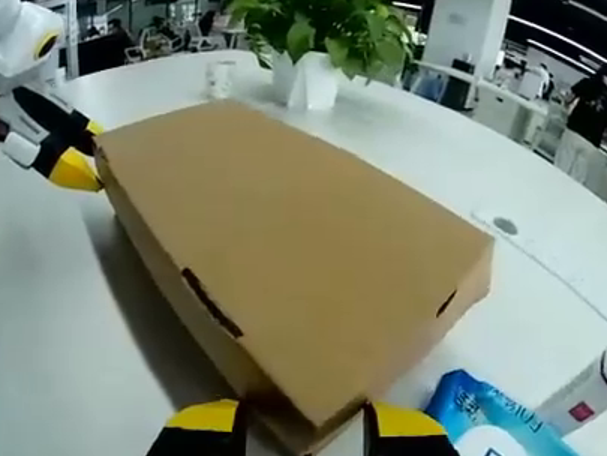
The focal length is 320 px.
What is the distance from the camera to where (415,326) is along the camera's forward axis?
0.361 feet

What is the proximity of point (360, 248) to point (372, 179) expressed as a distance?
0.067 meters

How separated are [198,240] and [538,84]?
19.614ft

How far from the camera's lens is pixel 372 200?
0.172m

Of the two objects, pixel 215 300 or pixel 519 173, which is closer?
pixel 215 300

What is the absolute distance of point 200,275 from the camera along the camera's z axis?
120 mm

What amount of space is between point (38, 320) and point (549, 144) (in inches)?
126.02

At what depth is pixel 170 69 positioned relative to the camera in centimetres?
100.5

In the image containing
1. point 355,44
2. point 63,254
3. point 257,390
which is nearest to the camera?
point 257,390

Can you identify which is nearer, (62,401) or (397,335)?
(397,335)

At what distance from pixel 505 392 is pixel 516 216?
0.304 meters

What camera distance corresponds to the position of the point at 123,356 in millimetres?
173

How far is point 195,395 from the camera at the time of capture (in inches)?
6.37

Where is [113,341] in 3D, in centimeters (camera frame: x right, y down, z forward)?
(-13.2, 7.5, 18.0)

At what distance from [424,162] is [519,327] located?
32.1 cm

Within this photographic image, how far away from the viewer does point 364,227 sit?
0.153 meters

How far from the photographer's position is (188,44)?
15.234 ft

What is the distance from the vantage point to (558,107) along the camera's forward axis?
1948 millimetres

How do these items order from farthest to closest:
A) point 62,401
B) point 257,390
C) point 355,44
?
point 355,44 > point 62,401 > point 257,390

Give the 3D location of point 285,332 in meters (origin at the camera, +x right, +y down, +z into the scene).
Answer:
(-0.006, 0.035, 0.104)

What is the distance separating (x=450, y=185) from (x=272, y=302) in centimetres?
40.3

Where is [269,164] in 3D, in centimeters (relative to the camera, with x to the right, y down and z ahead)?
(-2.1, -4.0, 19.6)

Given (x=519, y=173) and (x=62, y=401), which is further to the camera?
(x=519, y=173)
